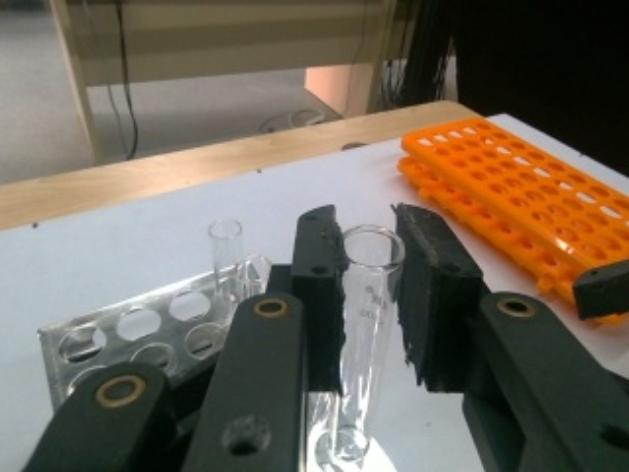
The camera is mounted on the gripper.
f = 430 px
Farther one, the point at (466, 34) or the point at (569, 315)?

point at (466, 34)

Give me the direct distance from the point at (561, 166) to the point at (569, 315). [mm] Number only.

156

For the log: distance between the point at (134, 150) and the point at (466, 34) in mm? Number only.

1265

Not the pixel distance, the real one: how far is the point at (500, 408) from the point at (535, 362) in mm? Number only.

18

Estimate the camera's range to the point at (42, 244). [mm] Number only.

328

What's the range from the camera to the point at (500, 408) in mm? Number only.

74

how far away is the point at (134, 150) from the camera in this shot
[mm] Number only.

1653

Is the gap between the camera and the point at (561, 166) smaller than 300 mm? Write 1 for yes and 0 for no.

0

